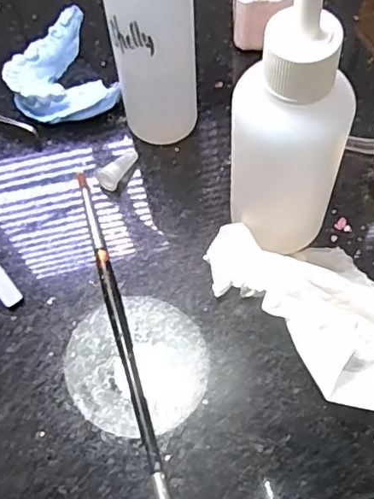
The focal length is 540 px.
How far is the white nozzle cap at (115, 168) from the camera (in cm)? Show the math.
Edge pixels: (99, 184), (138, 156)
Actual size ≈ 2.6 cm
Apparent size = √((138 - 99)² + (184 - 156)²) = 48 px
Depth = focal length · actual size / apparent size = 540 · 2.6 / 48 = 29.2 cm
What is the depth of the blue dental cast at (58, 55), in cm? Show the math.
Edge pixels: (60, 13), (109, 110)
Actual size ≈ 6.3 cm
Apparent size = √((109 - 60)² + (110 - 13)²) = 109 px
Depth = focal length · actual size / apparent size = 540 · 6.3 / 109 = 31.2 cm
